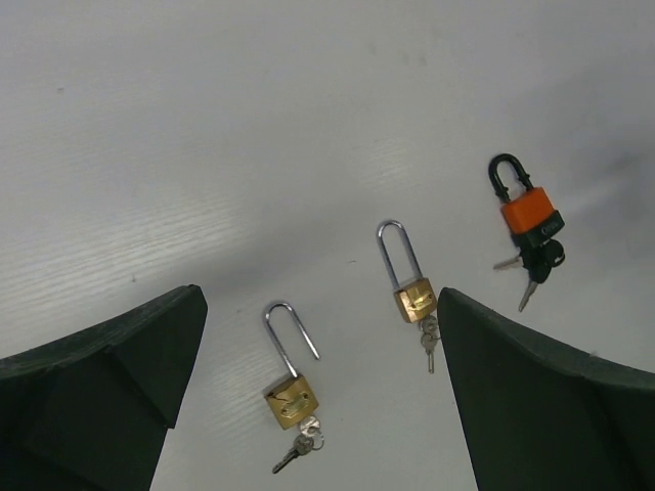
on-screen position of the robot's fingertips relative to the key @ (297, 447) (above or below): above
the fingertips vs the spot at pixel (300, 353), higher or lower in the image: higher
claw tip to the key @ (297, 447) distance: 18.6 centimeters
